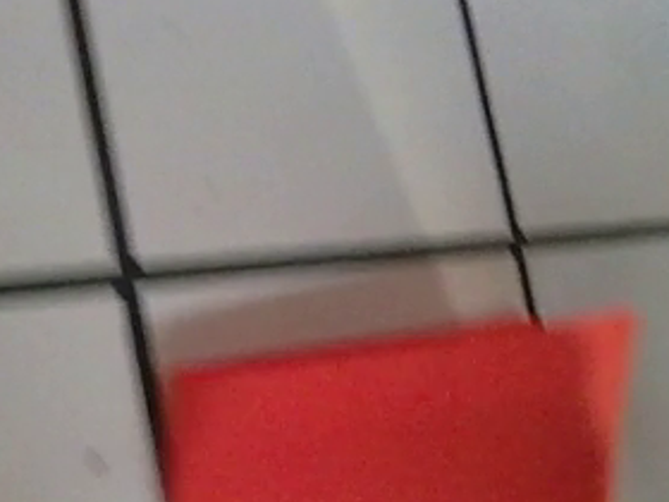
> What is the depth value of pixel (5, 484) (centimeters)? No need to be exact.
13 cm
> Please tell me the depth of pixel (574, 362) as seen from the camera. Use centimeters. No need to be exact.
22 cm
> Estimate, in the real 3D scene, the distance from pixel (91, 371) to pixel (230, 70). Use centimeters. No need to be exact.
6 cm
> Which is closer: pixel (91, 371), pixel (295, 321)?
pixel (91, 371)
> How far from the camera would you say pixel (591, 460) is (centimeters)? No need to be exact.
22 cm
> Can you tell how far pixel (103, 127) is from the camera (centimeters)? No need to be exact.
15 cm
> Distance of pixel (230, 70) from the lens (centimeters)? No need to be exact.
18 cm
